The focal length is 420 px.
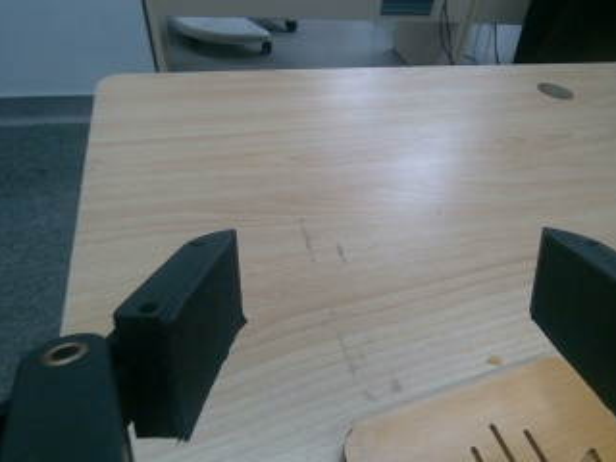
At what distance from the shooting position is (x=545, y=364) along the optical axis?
0.226m

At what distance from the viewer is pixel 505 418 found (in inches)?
8.01

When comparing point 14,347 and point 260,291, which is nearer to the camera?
point 260,291

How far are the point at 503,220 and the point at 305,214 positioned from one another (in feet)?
0.530

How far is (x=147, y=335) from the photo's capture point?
6.6cm

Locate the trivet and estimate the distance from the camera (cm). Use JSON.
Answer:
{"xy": [503, 412], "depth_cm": 20.6}

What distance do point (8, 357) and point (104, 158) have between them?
760 mm

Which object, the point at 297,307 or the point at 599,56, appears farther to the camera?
the point at 599,56

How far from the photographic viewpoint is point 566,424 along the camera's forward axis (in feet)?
0.660

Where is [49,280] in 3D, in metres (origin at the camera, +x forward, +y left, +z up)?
(1.021, 0.597, -0.114)

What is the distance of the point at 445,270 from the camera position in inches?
11.25

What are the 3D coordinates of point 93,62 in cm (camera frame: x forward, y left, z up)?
(140.3, 68.6, 54.2)

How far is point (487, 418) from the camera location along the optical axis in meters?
0.203

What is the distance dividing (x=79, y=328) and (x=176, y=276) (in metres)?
0.196

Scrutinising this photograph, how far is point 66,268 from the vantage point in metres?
1.047

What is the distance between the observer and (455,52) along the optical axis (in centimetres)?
168.9

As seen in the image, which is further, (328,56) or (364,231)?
(328,56)

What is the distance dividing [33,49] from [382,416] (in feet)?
5.130
